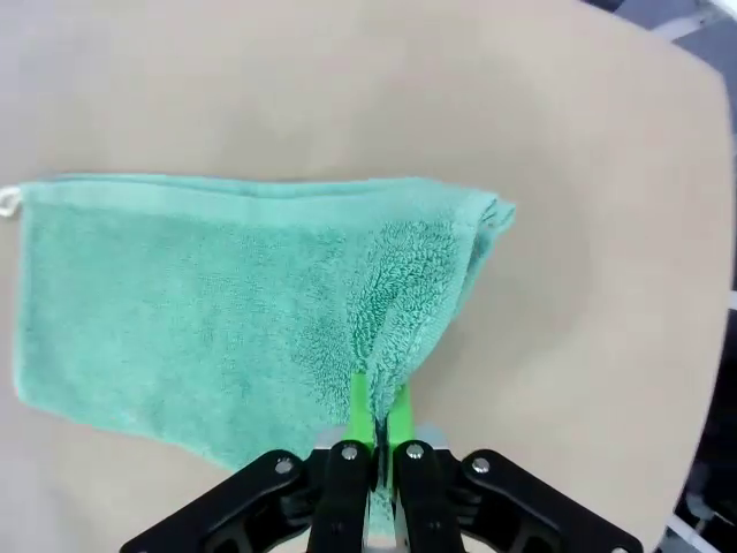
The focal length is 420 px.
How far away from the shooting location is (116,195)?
0.233 m

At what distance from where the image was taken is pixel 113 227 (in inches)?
9.32

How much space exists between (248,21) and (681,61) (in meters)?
0.390

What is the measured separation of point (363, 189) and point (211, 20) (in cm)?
16.1

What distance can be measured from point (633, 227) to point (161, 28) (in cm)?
38.9

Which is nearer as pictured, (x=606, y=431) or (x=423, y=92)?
(x=423, y=92)

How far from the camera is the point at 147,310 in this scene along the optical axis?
9.71 inches

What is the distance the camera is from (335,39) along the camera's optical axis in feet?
0.799

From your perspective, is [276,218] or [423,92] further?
[423,92]

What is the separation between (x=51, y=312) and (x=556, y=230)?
0.371 m

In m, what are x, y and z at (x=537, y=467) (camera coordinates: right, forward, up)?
(0.140, 0.310, -0.152)

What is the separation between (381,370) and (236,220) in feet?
0.510

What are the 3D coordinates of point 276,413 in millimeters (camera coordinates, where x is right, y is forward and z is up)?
(-57, 242, -77)

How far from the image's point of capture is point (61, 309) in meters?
0.237

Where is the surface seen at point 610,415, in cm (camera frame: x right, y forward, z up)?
(21.2, 31.4, -11.4)

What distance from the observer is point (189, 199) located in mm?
241

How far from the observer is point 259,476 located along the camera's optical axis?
9.2 cm

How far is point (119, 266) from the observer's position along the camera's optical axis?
24.1cm

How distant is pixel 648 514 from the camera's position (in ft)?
1.146

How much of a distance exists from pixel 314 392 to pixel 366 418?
12.0 centimetres

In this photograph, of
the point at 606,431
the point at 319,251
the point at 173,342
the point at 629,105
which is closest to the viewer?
the point at 319,251

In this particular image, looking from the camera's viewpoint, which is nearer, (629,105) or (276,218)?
(276,218)

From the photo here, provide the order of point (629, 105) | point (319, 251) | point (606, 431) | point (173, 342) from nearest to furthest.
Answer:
point (319, 251) < point (173, 342) < point (629, 105) < point (606, 431)
